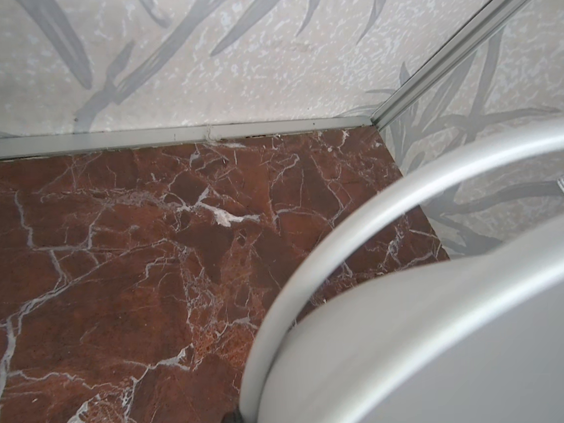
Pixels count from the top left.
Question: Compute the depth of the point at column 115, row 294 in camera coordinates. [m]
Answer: 0.291 metres

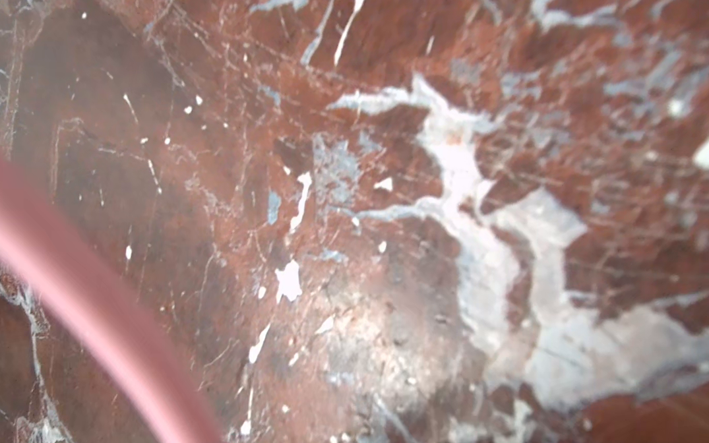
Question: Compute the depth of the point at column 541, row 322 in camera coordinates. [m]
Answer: 0.086 metres

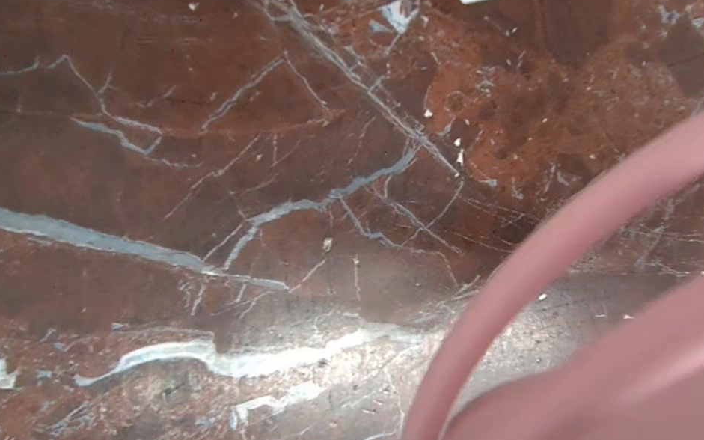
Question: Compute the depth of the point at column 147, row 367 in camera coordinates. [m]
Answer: 0.188 metres

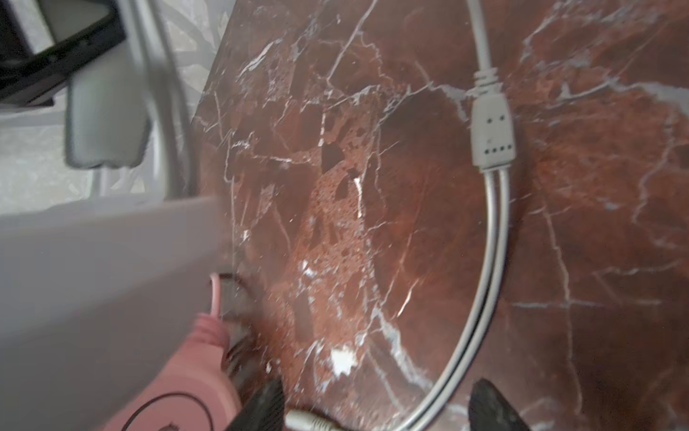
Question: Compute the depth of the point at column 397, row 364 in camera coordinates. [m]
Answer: 0.154 metres

